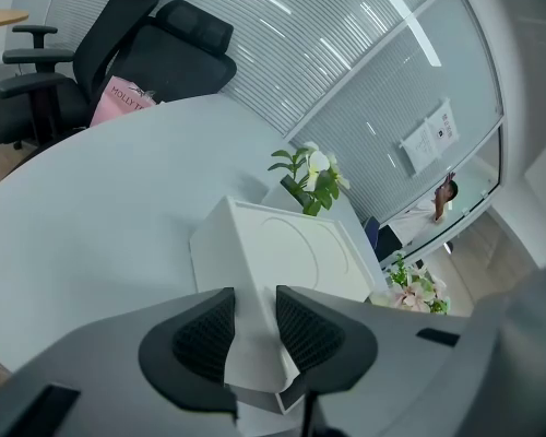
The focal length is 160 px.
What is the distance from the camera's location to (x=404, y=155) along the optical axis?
0.924 meters

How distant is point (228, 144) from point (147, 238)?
307mm

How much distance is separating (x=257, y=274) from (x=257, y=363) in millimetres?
60

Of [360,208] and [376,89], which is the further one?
[360,208]

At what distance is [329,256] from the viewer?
21.4 cm

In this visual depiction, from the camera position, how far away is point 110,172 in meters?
0.132

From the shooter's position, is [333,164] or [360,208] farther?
[360,208]

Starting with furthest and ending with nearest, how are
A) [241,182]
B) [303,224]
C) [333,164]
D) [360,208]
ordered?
[360,208], [241,182], [333,164], [303,224]

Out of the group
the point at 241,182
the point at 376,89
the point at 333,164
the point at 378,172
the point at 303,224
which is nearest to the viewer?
the point at 303,224

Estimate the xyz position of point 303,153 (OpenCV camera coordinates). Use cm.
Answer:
(4.6, -9.7, 23.6)

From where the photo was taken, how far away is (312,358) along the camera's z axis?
72 mm

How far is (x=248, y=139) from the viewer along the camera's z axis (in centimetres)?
47.9

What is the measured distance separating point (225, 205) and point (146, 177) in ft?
0.433

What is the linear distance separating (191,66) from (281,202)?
73.0cm

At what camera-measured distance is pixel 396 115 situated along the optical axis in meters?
0.757

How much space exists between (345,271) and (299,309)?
0.163m

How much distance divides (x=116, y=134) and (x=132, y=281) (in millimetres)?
206

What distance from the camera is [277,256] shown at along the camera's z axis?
14.4 centimetres

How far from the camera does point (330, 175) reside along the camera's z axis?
0.241 metres

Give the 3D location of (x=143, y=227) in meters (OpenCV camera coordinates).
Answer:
(-0.129, 0.011, 0.136)

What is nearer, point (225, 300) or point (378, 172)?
point (225, 300)

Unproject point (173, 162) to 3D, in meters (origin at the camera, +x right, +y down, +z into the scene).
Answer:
(-0.148, -0.084, 0.211)

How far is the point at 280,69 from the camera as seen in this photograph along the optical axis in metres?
0.626
